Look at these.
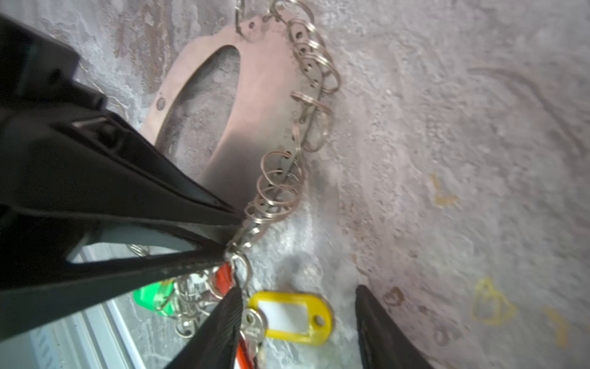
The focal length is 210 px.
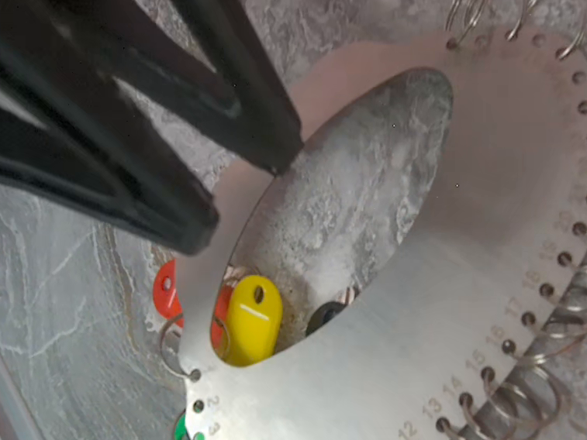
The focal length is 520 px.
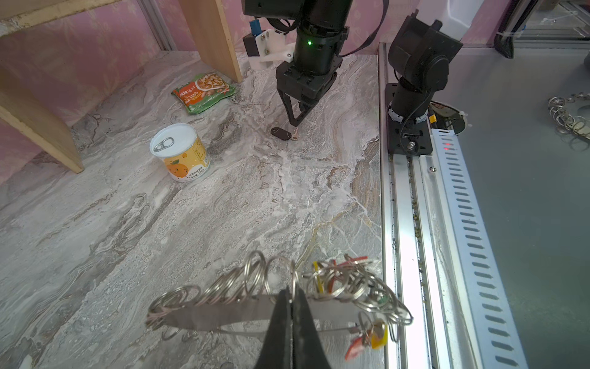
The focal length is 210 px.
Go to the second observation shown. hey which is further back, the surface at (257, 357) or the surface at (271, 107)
surface at (257, 357)
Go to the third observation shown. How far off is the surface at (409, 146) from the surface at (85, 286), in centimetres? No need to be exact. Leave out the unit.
52
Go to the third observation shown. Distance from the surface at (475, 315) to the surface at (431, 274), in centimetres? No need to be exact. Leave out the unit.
5
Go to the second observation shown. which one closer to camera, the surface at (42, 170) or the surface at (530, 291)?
surface at (42, 170)
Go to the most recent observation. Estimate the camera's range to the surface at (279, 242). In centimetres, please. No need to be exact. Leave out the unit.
29
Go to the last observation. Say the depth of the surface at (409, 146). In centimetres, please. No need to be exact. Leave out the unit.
36
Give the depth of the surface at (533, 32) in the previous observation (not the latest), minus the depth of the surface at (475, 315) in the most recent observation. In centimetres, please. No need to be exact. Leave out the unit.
-5
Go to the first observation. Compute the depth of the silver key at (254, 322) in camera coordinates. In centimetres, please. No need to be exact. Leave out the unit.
12
